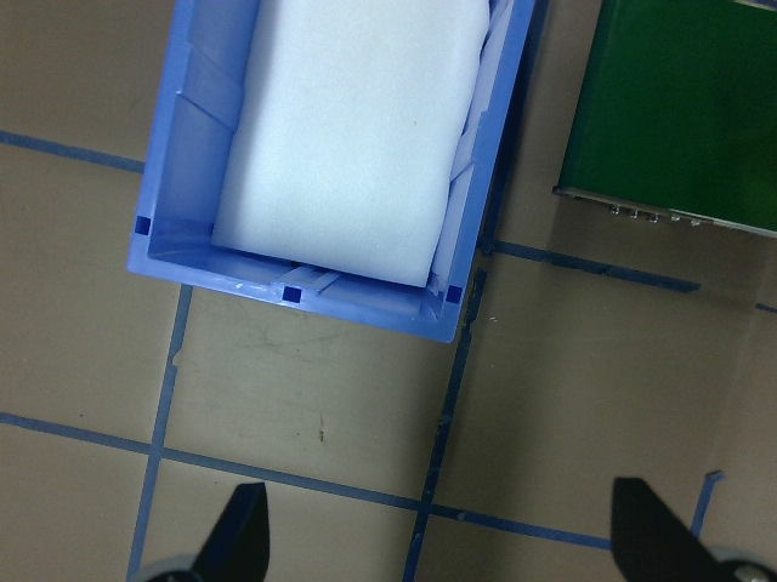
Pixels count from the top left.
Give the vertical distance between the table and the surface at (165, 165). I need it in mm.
about 132 mm
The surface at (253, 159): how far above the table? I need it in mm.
about 30 mm
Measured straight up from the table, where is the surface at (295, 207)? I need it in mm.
about 30 mm
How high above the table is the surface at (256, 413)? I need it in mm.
about 0 mm
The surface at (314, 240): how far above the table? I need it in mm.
about 31 mm
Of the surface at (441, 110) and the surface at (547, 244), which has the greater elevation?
the surface at (441, 110)
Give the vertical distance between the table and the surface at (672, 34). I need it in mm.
about 66 mm
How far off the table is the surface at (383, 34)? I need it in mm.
about 28 mm
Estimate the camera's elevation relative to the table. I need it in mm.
about 466 mm
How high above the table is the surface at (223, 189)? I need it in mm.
about 31 mm
